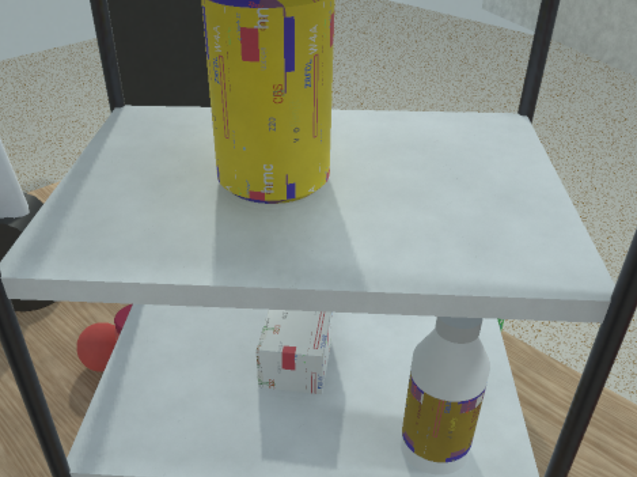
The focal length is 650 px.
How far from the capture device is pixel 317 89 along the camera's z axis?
0.427 m

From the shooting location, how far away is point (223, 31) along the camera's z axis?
0.402 meters

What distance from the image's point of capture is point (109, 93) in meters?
0.600

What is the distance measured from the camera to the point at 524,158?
20.73 inches

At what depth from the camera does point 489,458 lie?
50.8cm

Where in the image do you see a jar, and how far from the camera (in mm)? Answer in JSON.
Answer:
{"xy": [270, 75], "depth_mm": 408}

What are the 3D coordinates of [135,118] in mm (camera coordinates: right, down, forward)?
(-164, -105, 587)

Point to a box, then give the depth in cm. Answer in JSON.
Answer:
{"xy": [294, 351], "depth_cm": 54.3}

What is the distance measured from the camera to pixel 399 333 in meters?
0.633

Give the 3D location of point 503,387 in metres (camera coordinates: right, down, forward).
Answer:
(0.163, 0.133, 0.574)

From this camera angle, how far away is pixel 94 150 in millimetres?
533

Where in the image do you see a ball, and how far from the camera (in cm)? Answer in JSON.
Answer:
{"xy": [97, 345], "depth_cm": 82.6}

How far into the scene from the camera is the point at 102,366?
2.737 ft
